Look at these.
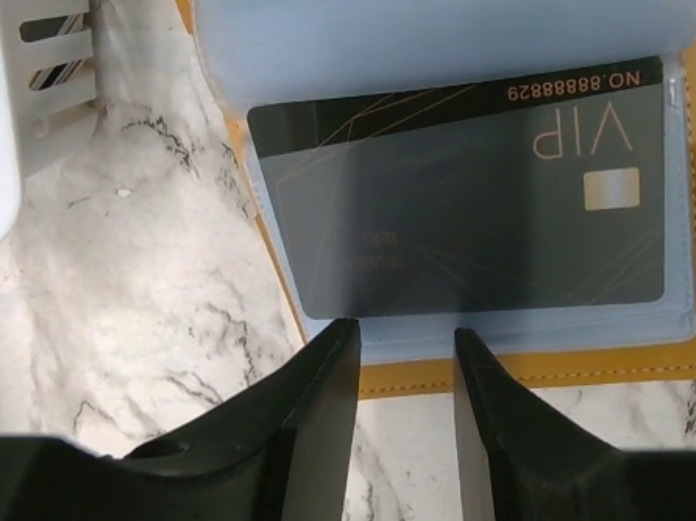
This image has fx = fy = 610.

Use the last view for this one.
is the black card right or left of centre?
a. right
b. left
a.
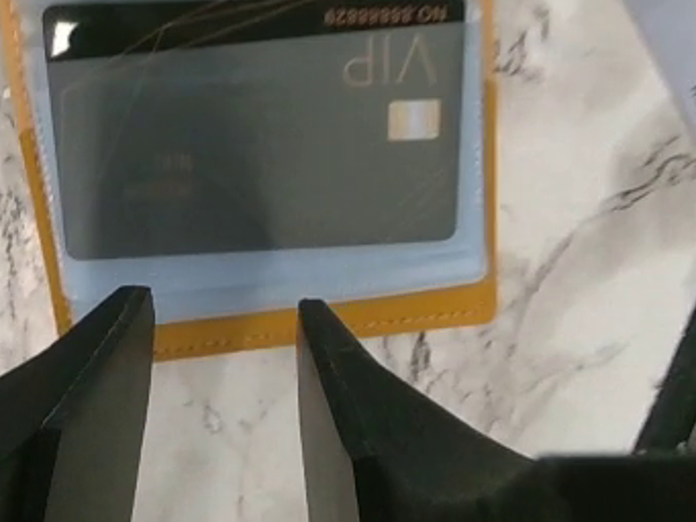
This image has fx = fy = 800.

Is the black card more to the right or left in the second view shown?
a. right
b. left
b.
